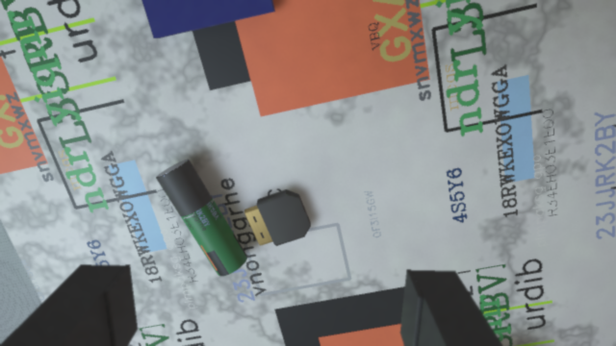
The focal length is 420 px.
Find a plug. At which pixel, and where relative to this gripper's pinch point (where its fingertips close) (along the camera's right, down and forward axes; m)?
(278, 218), offset (-0.006, -0.011, 0.125)

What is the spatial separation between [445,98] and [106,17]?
188 mm

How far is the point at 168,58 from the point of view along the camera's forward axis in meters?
0.231

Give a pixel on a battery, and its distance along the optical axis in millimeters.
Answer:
(202, 217), 239 millimeters

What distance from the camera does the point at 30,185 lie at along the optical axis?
10.16 inches

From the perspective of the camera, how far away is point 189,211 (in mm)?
238

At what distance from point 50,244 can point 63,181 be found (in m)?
0.046

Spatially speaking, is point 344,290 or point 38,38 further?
point 344,290

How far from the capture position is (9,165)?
0.834 ft

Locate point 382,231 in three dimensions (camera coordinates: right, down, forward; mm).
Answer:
(46, 36, 261)

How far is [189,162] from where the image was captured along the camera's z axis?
0.239m

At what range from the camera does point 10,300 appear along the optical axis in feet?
3.767

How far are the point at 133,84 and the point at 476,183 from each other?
20.5 cm

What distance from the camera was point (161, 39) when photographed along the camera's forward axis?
22.8 cm

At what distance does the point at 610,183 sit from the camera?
9.73 inches

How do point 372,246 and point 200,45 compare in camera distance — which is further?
point 372,246

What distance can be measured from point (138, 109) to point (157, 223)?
0.235 feet

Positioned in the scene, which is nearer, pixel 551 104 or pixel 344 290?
pixel 551 104

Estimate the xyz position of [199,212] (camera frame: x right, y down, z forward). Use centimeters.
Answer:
(-6.1, 2.2, 23.9)
